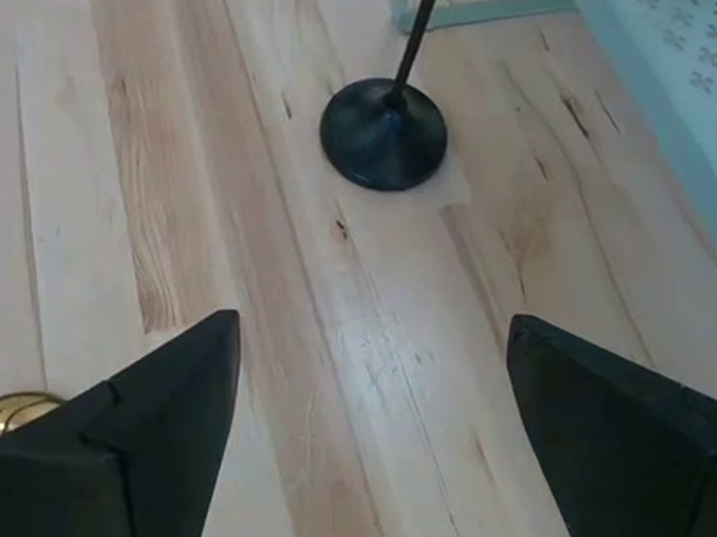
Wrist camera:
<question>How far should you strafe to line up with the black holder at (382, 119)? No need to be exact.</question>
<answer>19 millimetres to the right</answer>
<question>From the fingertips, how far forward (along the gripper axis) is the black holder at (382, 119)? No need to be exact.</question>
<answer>192 millimetres</answer>
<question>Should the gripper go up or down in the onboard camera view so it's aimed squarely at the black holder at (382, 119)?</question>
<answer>up</answer>
